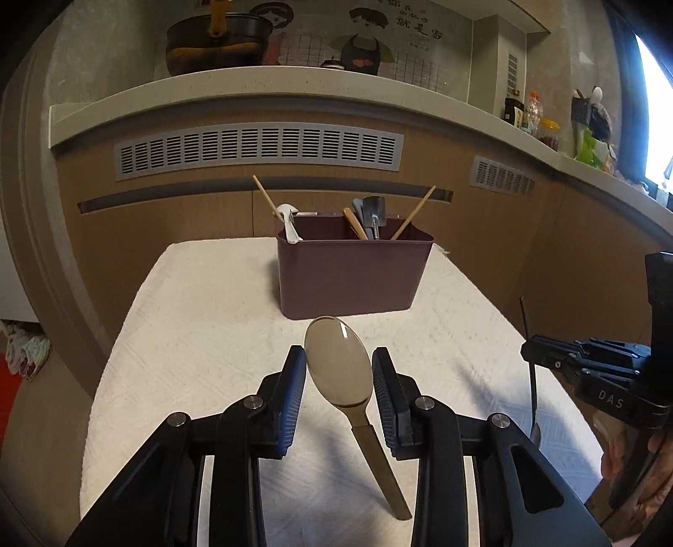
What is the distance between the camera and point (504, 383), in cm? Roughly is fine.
around 24 centimeters
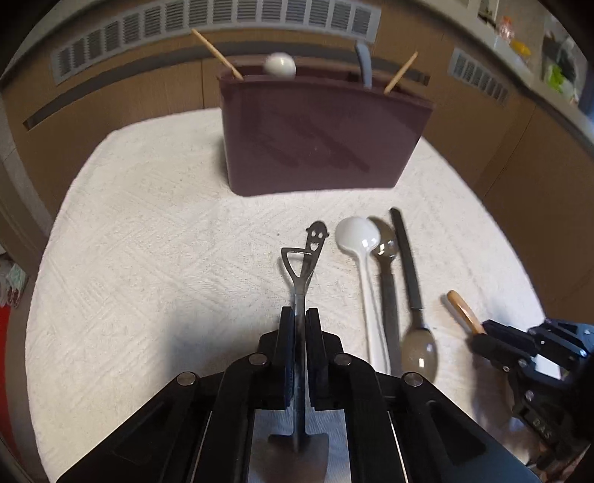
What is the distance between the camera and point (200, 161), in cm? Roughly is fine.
around 23 centimeters
